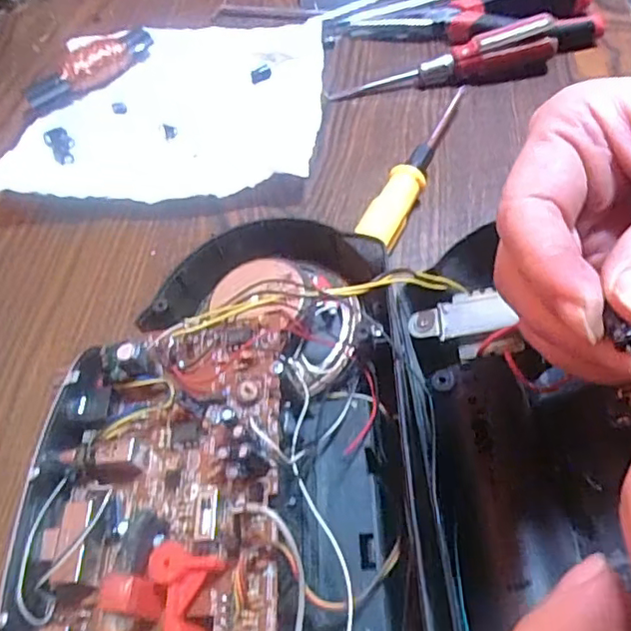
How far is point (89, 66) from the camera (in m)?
0.377
